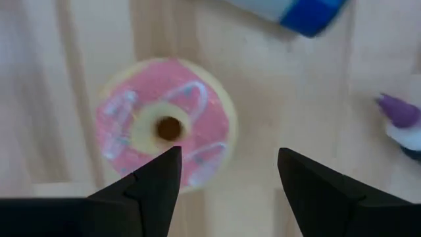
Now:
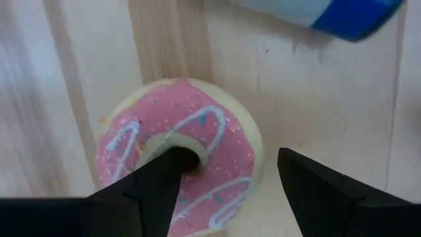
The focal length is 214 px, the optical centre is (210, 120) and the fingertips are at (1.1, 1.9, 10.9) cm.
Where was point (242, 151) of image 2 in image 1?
[220, 120]
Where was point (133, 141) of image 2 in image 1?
[129, 107]
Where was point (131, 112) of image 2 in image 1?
[128, 83]
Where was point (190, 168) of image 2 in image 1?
[174, 136]
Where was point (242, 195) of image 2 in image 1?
[218, 157]
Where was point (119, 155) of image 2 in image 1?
[115, 118]
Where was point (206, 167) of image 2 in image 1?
[189, 132]
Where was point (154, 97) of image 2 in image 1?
[148, 71]
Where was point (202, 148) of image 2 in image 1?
[186, 116]
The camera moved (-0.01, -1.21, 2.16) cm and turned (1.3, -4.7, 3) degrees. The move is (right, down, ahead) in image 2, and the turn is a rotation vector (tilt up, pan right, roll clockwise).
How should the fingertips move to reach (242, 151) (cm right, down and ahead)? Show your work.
In image 1: (220, 120)
Lens distortion: small
With the camera's turn undone = (220, 120) rotated by (-1.3, 4.7, -3) degrees = (238, 124)
Parallax in y = 124 - 151 = -27 px
Pixels from centre = 124 - 120 = 4 px
Depth = (focal length * move down - pixels from centre * move ahead) / parallax = (214 * (-1.21) - 4 * 2.16) / (-27) = (-258.94 - 8.64) / (-27) = -267.58 / (-27) = 9.9 cm
Right of the camera = (x - centre x) * depth / focal length = (242 - 210) * 9.9 / 214 = 1.5 cm
Down from the camera = (y - centre y) * depth / focal length = (151 - 120) * 9.9 / 214 = 1.4 cm
Offset = (right, down, depth) - fingertips = (1.5, 1.4, 9.9) - (1.1, 1.9, 10.9) = (0.4, -0.5, -1.0) cm
Between the fingers? yes
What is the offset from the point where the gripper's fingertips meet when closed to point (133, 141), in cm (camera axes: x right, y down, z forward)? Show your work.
In image 1: (129, 107)
Lens distortion: small
With the camera's turn undone = (129, 107) rotated by (-1.3, 4.7, -3) degrees = (148, 116)
Parallax in y = 116 - 141 = -25 px
Pixels from centre = 116 - 120 = -4 px
Depth = (focal length * move down - pixels from centre * move ahead) / parallax = (214 * (-1.21) - (-4) * 2.16) / (-25) = (-258.94 - (-8.64)) / (-25) = -250.3 / (-25) = 10.0 cm
Right of the camera = (x - centre x) * depth / focal length = (133 - 210) * 10.0 / 214 = -3.6 cm
Down from the camera = (y - centre y) * depth / focal length = (141 - 120) * 10.0 / 214 = 1.0 cm
Offset = (right, down, depth) - fingertips = (-3.6, 1.0, 10.0) - (1.1, 1.9, 10.9) = (-4.7, -0.9, -0.9) cm
Between the fingers? maybe
